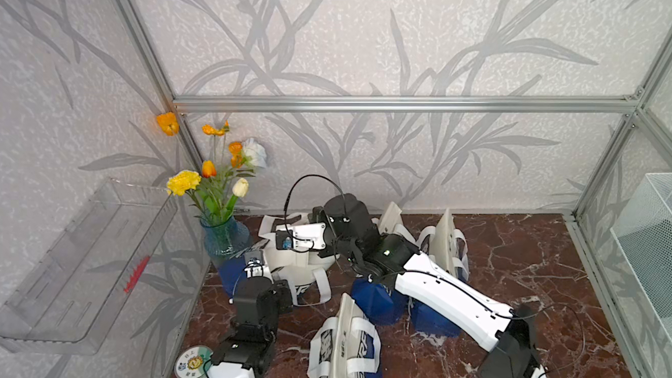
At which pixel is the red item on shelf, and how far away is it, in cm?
(135, 275), 68.6 cm
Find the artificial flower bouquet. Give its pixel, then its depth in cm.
(214, 191), 93.2 cm
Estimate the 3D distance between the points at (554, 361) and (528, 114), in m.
0.646
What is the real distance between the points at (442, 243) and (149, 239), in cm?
57.6
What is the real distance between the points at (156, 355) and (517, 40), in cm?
115.2
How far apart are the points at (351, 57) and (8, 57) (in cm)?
61.1
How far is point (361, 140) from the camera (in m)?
1.071
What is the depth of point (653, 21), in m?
0.835
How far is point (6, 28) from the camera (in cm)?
56.2
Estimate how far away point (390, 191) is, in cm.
121.4
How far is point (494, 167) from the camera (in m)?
1.150
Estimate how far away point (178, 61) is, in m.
0.892
